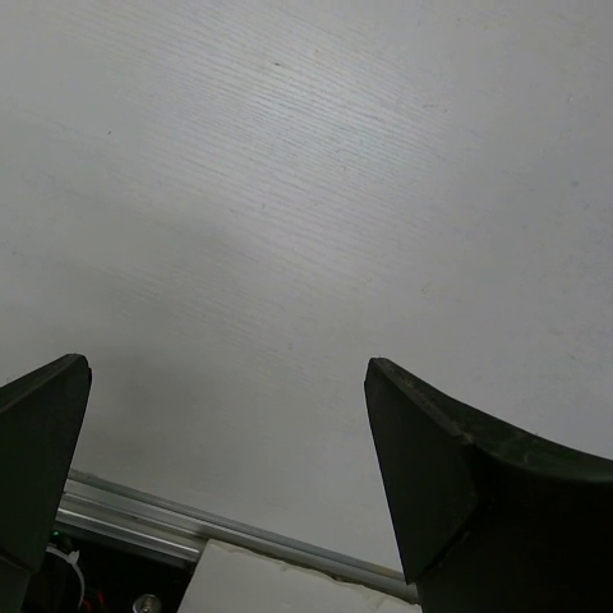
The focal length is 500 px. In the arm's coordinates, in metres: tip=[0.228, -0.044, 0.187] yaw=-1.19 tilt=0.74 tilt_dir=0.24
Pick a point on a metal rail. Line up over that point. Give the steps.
Metal rail: at (102, 507)
Spot straight below the gripper: (201, 295)
Gap right in the image ≈ -0.072 m
Gap up in the image ≈ -0.149 m
Image right, in the arm's axes = (cos(yaw), sin(yaw)) = (cos(-1.19), sin(-1.19)) = (0.372, -0.928)
Image up, in the arm's axes = (-sin(yaw), cos(yaw)) = (0.928, 0.372)
Move = gap right × image right + gap up × image up = -0.072 × (0.372, -0.928) + (-0.149) × (0.928, 0.372) = (-0.165, 0.011) m
Target = tip + move = (0.228, -0.044) + (-0.165, 0.011) = (0.063, -0.033) m
Distance to move = √((-0.165)² + 0.011²) = 0.165 m
Already lined up (within 0.02 m)? 0.165 ≥ 0.02, so no
